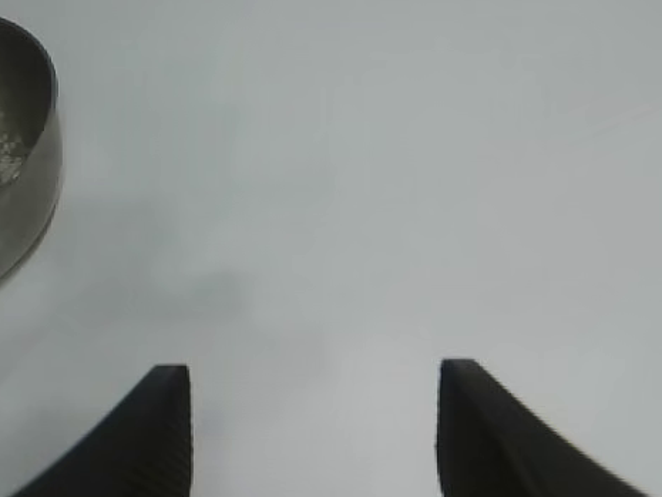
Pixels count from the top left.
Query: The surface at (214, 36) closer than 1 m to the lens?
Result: Yes
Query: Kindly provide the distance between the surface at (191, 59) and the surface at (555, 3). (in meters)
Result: 0.273 m
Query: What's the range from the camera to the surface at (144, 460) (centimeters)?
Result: 9.2 cm
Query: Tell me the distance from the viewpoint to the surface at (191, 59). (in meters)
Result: 0.508 m
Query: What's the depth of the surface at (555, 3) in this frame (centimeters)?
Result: 55.0 cm
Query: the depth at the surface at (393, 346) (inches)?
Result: 14.0 in
